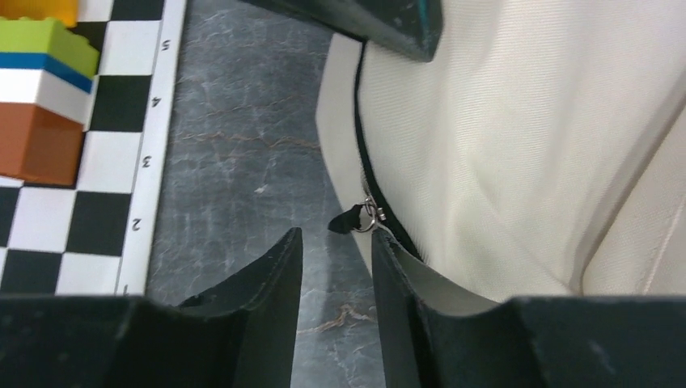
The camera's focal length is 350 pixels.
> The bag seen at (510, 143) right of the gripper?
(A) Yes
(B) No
A
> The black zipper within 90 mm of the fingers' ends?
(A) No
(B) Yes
B
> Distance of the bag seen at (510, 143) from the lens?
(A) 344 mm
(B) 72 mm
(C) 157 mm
C
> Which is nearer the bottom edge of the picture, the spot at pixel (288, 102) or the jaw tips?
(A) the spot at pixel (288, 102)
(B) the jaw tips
B
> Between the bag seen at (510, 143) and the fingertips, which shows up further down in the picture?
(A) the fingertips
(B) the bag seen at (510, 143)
A
